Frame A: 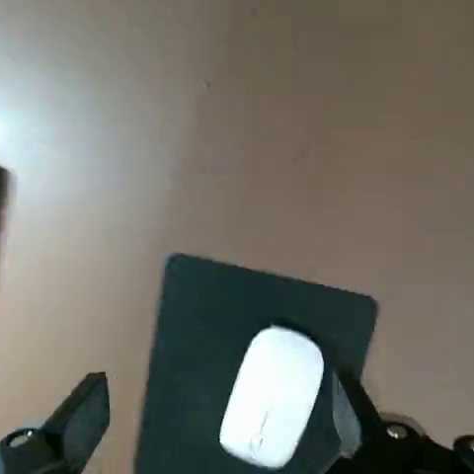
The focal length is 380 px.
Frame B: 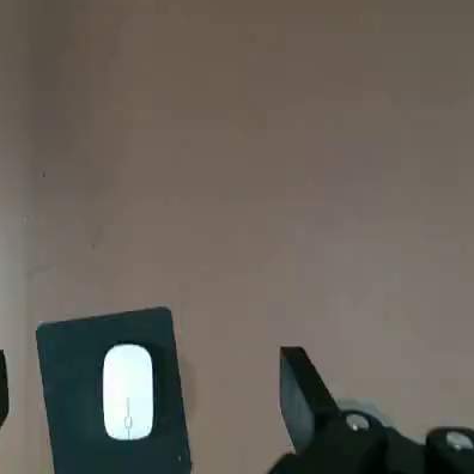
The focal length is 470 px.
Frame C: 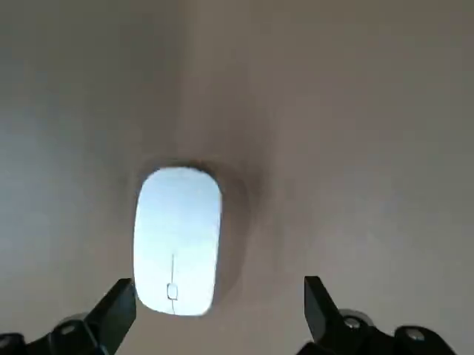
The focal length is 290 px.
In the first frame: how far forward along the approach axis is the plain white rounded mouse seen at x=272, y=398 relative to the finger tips About 4.0 inches
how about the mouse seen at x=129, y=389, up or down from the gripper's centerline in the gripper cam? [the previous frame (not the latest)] Down
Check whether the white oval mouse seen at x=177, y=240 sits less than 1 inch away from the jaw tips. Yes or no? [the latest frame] No
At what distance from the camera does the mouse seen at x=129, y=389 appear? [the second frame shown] About 20.3 inches
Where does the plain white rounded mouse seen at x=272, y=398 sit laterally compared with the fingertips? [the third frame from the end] Right: 1.1 inches
